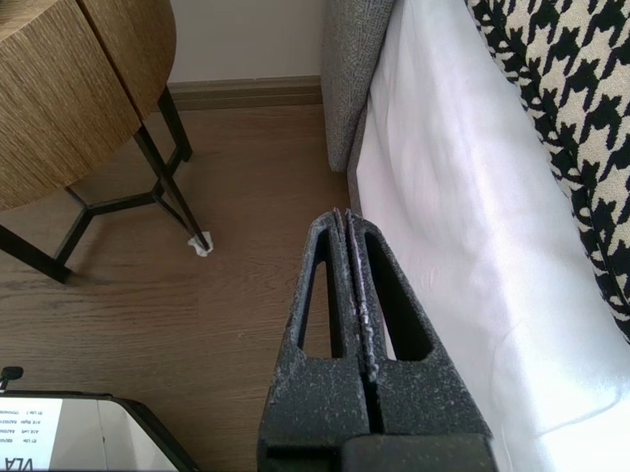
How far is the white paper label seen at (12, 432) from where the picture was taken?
~511 millimeters
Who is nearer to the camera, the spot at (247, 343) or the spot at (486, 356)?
the spot at (486, 356)
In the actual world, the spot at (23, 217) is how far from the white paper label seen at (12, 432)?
~477 millimeters
